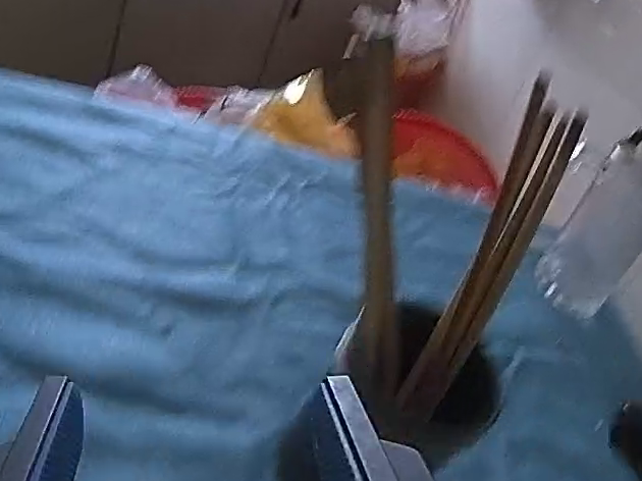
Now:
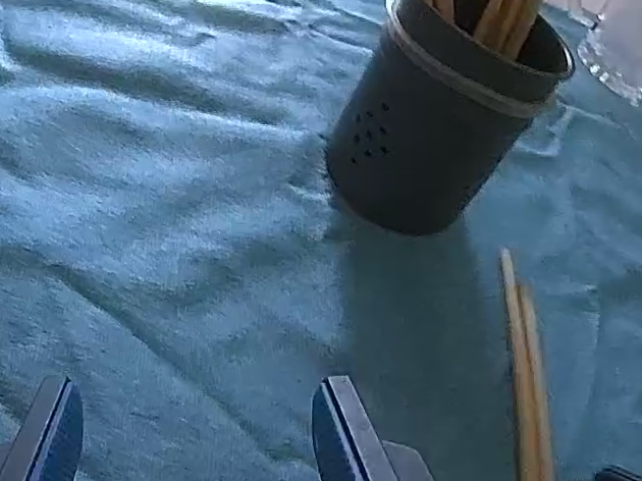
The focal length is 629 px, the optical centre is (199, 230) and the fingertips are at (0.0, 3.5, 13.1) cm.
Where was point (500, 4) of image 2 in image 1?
[443, 338]
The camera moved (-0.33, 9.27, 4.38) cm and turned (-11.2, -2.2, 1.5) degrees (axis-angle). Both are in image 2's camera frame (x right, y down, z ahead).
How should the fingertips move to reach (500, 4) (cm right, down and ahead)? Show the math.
Match in image 1: (443, 338)
Lens distortion: too large to triangulate
Depth by eye ≈ 23.7 cm
Right of the camera ≈ 13.1 cm
Down from the camera ≈ -9.8 cm
Offset = (right, down, depth) - fingertips = (13.1, -9.8, 23.7) - (0.0, 3.5, 13.1) = (13.1, -13.3, 10.6) cm
Between the fingers? no
